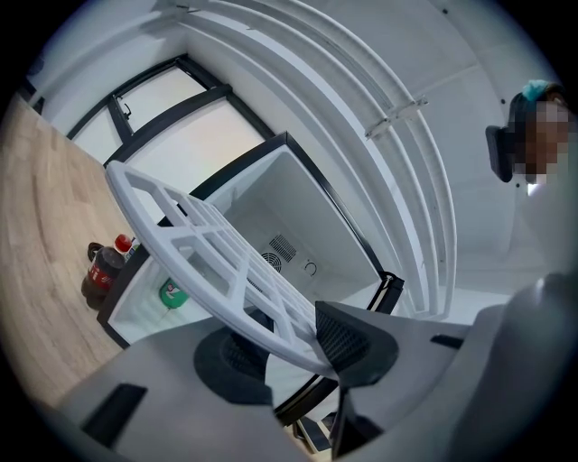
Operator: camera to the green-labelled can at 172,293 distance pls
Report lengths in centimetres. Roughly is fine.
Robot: 23 centimeters
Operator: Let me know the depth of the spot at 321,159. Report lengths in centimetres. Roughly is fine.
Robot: 84 centimeters
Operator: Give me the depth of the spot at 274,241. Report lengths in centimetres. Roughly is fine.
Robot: 40 centimeters
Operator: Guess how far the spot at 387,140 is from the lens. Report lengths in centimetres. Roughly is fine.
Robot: 60 centimeters
